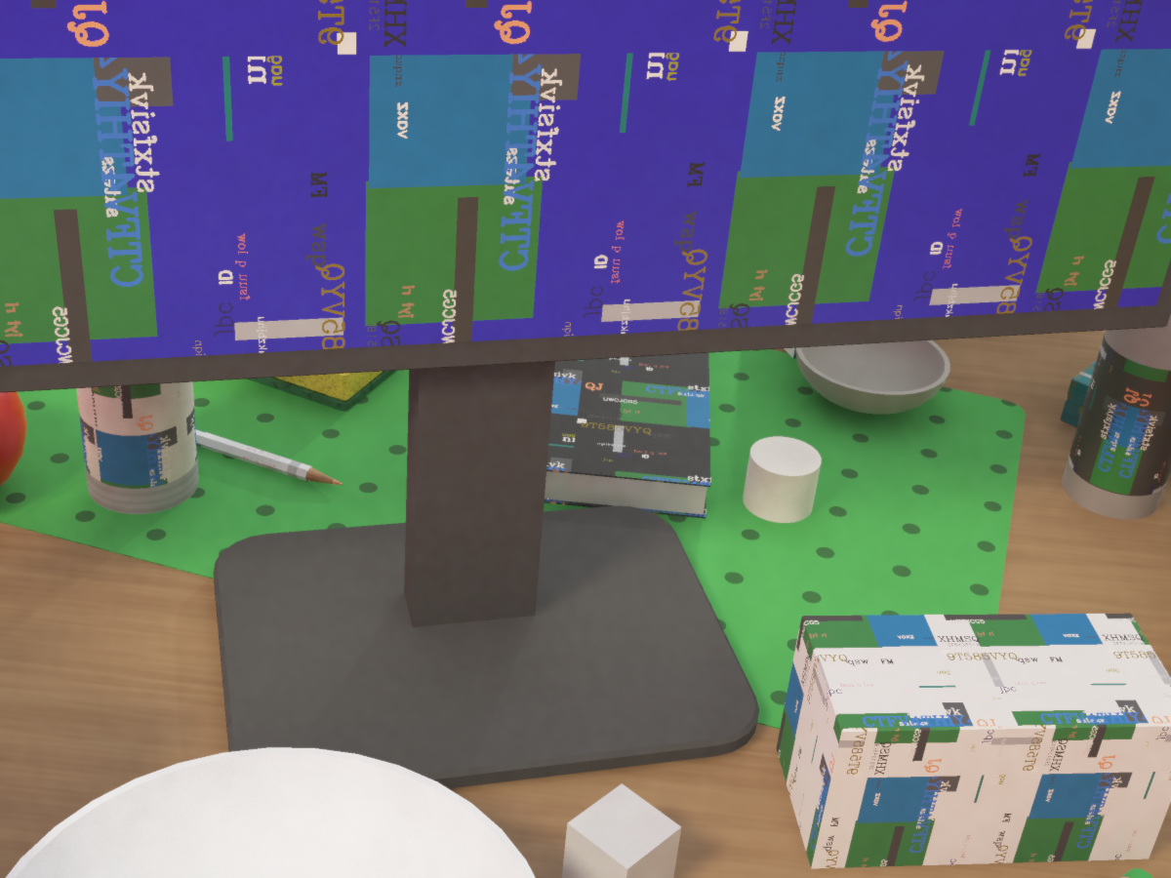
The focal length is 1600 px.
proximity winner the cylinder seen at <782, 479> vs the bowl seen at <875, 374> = cylinder
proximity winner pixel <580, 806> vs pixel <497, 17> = pixel <497, 17>
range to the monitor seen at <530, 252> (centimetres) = 60.2
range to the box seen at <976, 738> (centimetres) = 58.6
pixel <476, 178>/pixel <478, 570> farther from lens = pixel <478, 570>
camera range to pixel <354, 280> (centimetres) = 59.1
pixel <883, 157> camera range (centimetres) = 61.7
